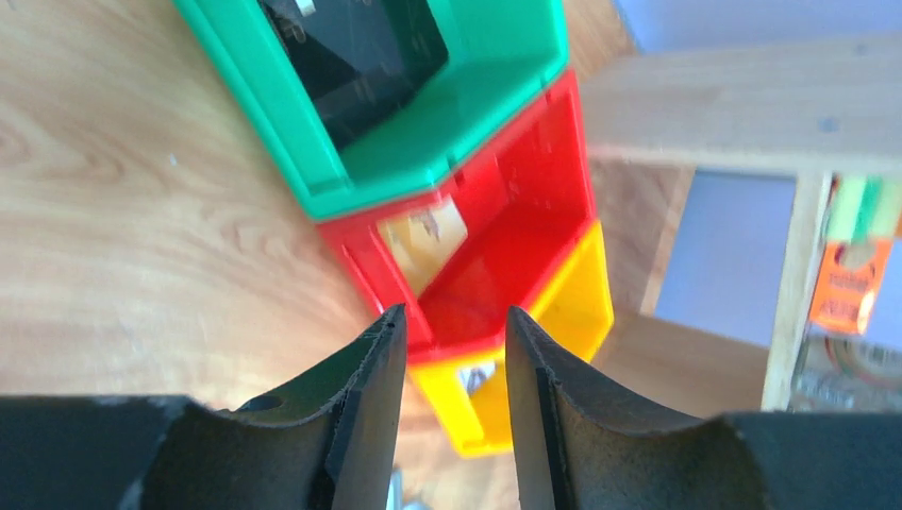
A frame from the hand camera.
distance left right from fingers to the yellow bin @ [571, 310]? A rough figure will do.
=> 4 inches to the right
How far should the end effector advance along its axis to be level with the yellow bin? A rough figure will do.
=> 6 inches
